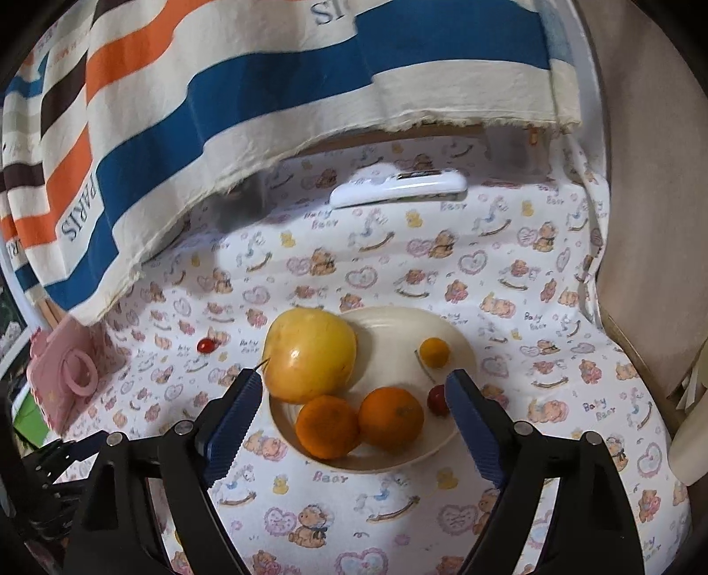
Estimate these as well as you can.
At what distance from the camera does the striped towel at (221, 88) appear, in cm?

~15.0 cm

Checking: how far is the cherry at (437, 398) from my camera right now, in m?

~0.201 m

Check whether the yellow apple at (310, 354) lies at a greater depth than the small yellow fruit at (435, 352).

no

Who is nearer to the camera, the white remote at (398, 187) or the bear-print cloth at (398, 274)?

the white remote

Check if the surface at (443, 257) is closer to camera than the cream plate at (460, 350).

no

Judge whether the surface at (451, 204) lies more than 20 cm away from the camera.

yes

